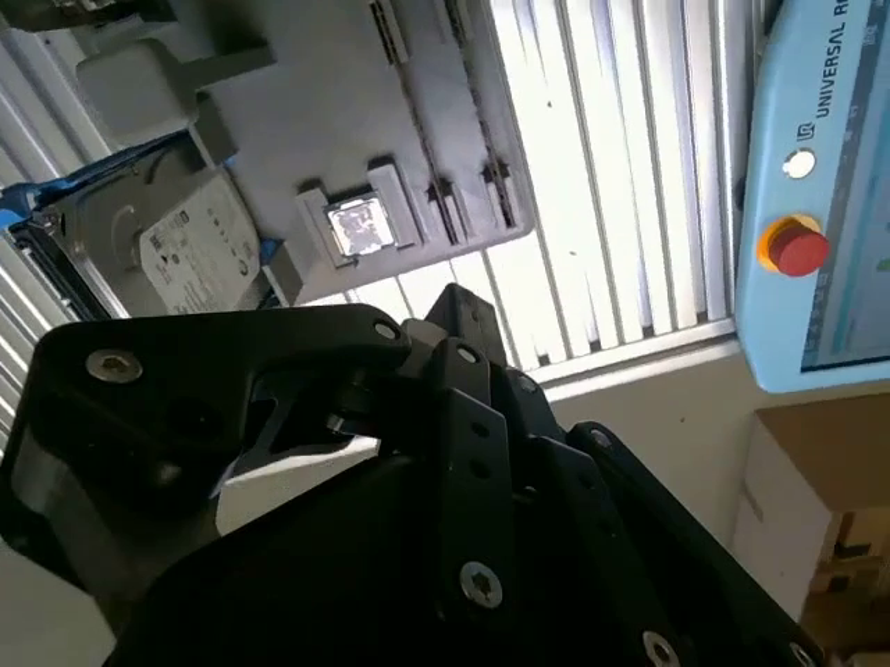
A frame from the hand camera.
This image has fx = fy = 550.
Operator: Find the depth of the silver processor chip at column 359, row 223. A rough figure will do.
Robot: 13 in
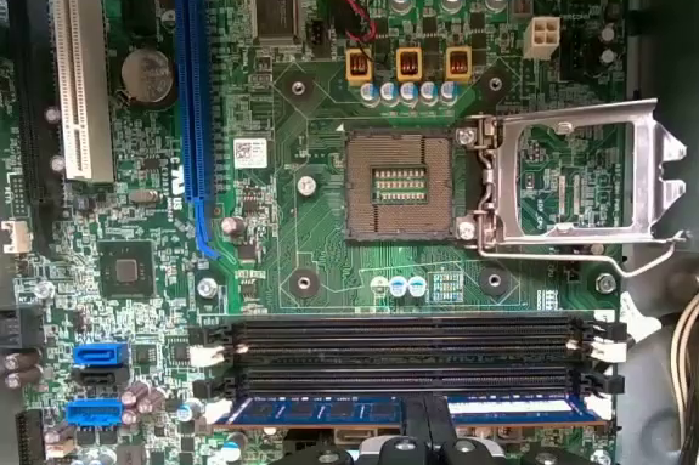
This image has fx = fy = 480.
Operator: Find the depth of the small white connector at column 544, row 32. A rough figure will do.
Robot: 7 in
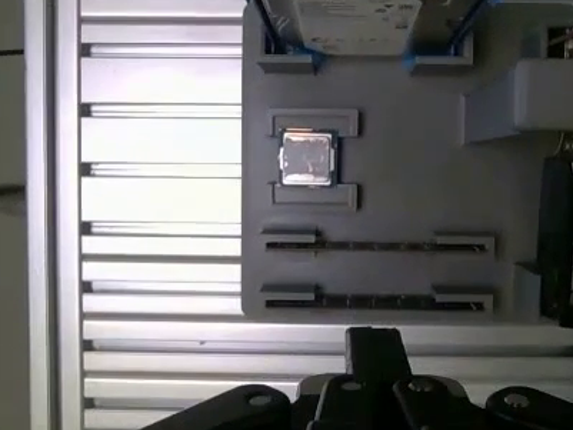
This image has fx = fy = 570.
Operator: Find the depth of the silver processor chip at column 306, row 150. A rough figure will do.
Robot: 14 in
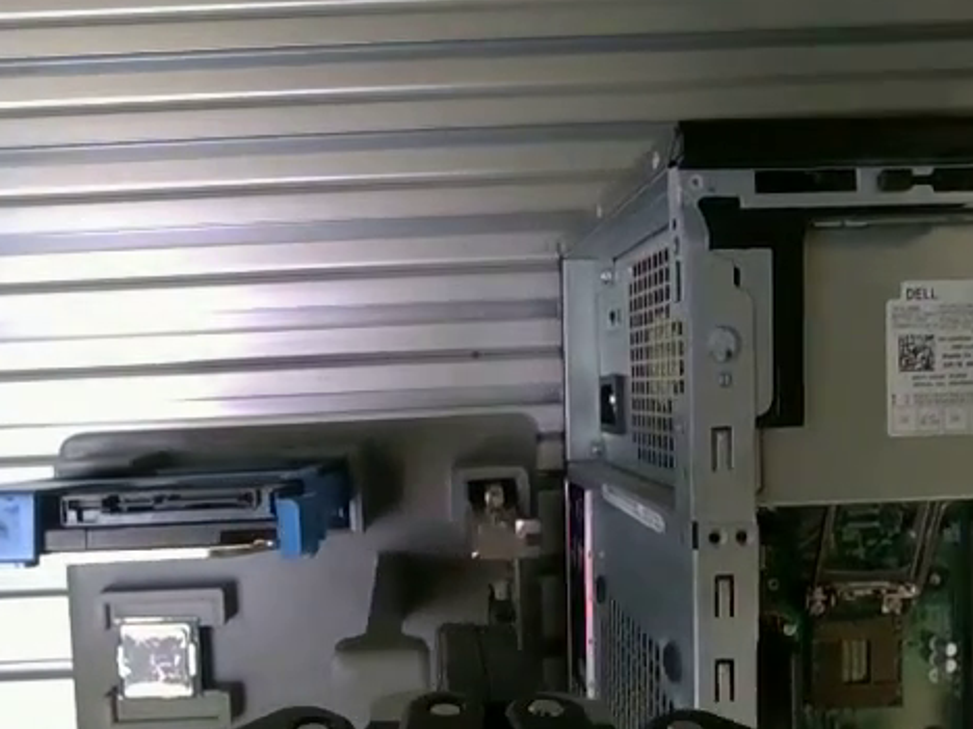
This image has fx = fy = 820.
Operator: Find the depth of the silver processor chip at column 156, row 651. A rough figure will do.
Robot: 14 in
